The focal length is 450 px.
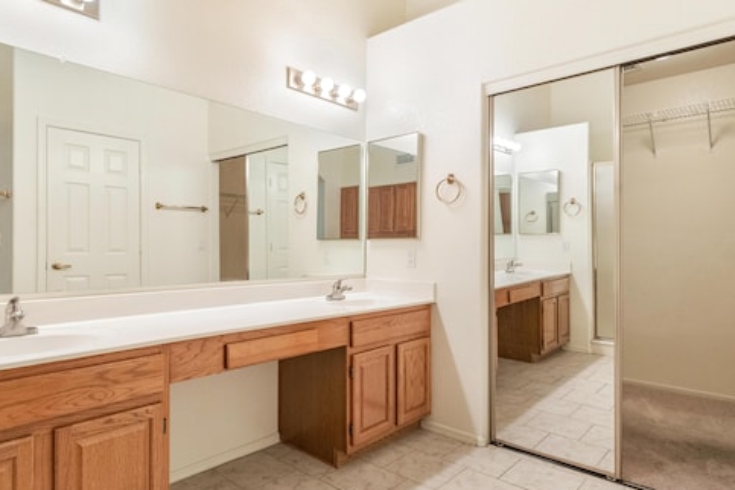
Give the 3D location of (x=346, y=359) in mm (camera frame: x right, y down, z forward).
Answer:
(-113, 578, 2210)

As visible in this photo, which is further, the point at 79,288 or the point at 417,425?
the point at 417,425

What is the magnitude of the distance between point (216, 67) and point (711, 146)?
2.57 meters

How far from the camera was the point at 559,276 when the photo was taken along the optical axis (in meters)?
2.56

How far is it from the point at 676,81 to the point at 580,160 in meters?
0.51

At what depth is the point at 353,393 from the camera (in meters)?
2.23

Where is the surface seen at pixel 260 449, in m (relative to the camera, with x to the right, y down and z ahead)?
(-0.60, 1.15, 2.39)

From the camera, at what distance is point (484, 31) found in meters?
2.64

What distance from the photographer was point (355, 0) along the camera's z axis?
10.2 feet

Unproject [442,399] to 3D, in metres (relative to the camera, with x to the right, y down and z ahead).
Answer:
(0.44, 0.94, 2.71)

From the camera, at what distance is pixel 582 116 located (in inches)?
96.6

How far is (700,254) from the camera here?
8.24 feet

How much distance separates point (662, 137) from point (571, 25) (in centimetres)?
78

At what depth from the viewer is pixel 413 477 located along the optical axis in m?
2.17

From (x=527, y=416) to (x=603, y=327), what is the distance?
0.67 meters

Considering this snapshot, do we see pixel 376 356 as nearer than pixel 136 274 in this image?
No

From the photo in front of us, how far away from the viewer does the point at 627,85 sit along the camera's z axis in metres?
2.36

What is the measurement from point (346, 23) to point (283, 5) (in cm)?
52

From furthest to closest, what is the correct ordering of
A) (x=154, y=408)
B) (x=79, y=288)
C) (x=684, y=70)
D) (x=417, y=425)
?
(x=417, y=425), (x=684, y=70), (x=79, y=288), (x=154, y=408)

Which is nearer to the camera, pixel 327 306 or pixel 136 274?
pixel 136 274

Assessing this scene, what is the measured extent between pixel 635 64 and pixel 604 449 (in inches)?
72.7

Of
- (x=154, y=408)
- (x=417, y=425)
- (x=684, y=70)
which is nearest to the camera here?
(x=154, y=408)

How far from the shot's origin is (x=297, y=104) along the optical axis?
2.72 m
